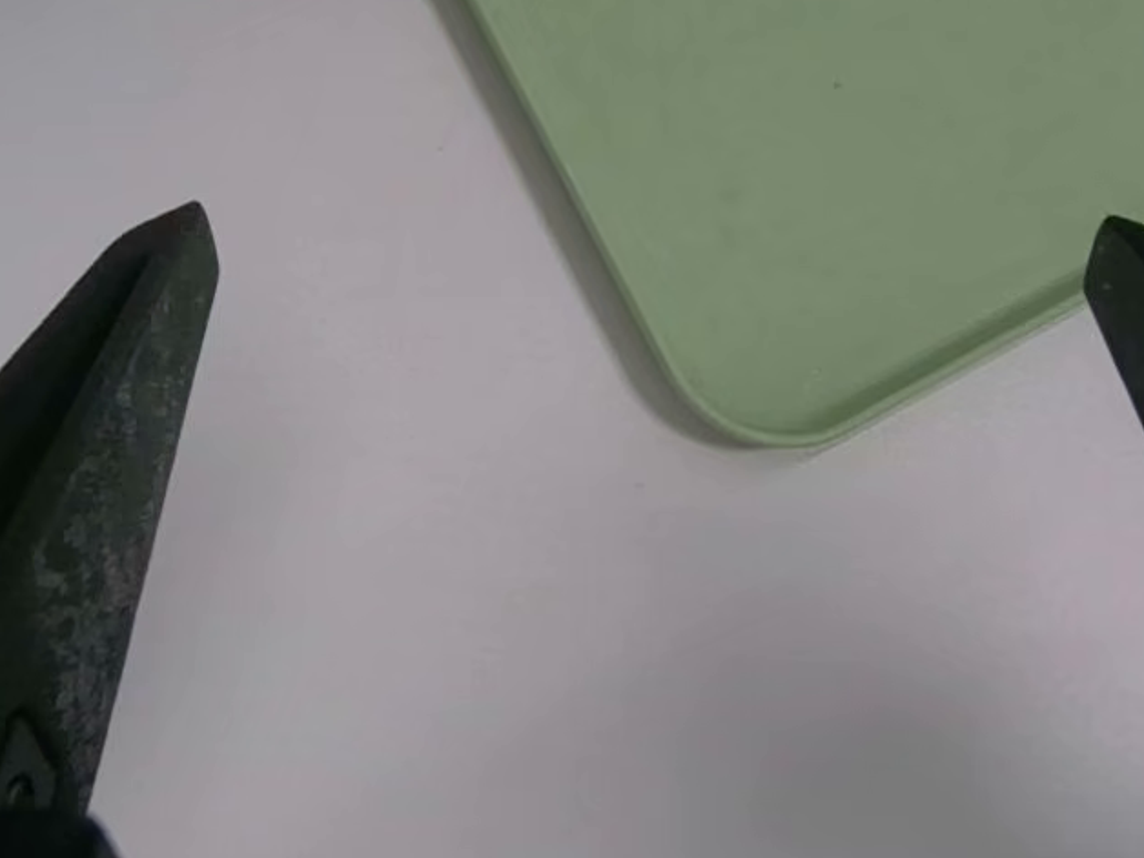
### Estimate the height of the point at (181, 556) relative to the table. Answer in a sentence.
It's 0 mm up.

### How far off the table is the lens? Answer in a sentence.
The camera is at 302 mm.

